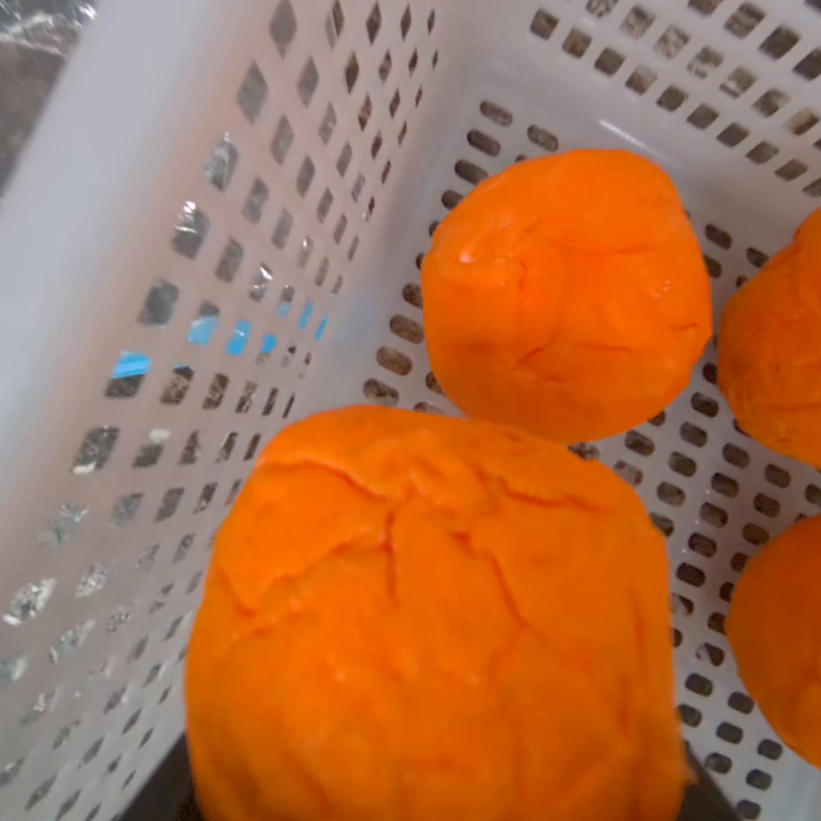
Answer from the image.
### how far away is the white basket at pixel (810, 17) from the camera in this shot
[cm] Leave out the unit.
13.7

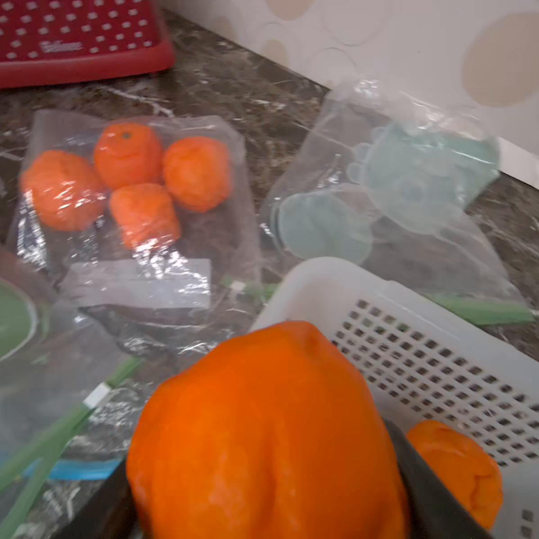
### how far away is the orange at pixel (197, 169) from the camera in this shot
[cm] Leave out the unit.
30.3

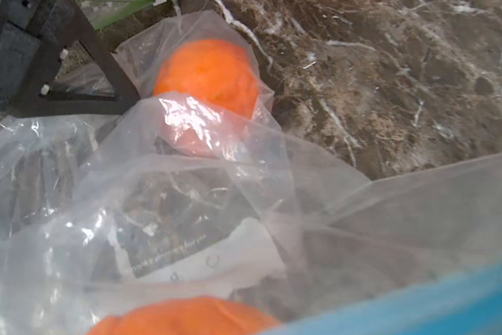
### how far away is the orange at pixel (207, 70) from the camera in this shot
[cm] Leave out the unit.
22.1

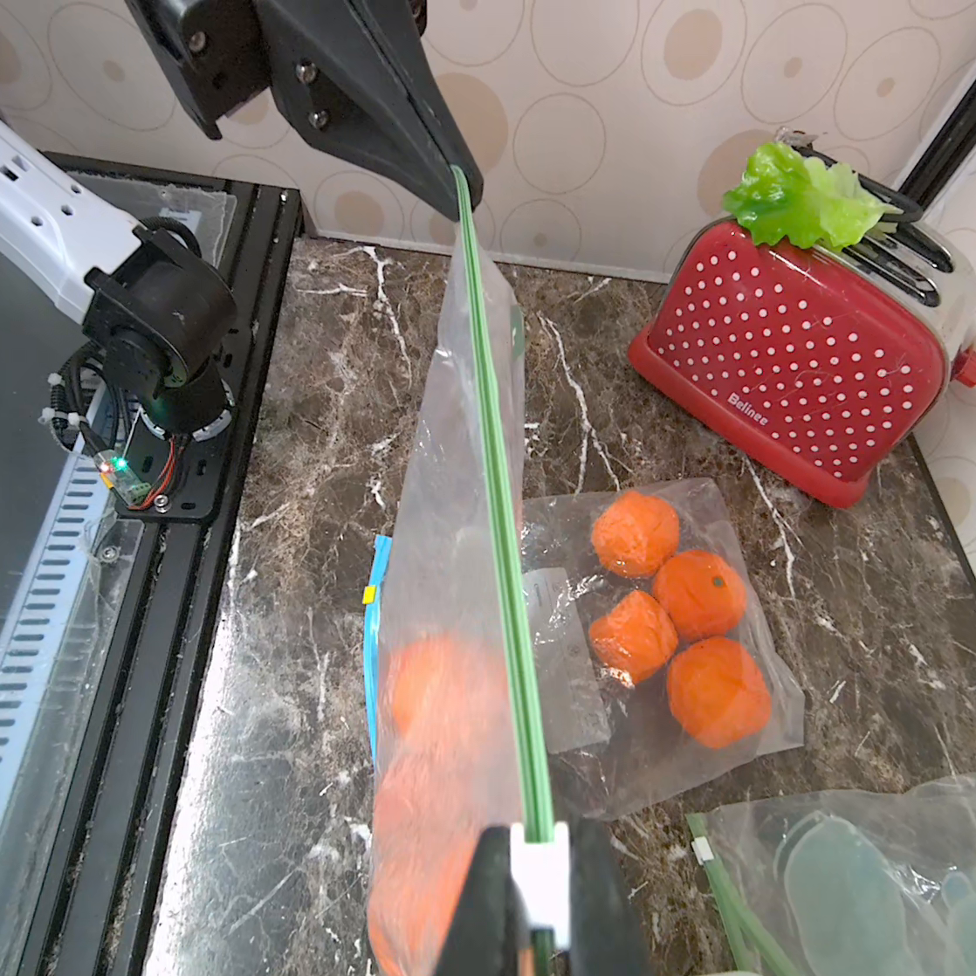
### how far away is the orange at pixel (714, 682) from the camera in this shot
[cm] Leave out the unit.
42.3

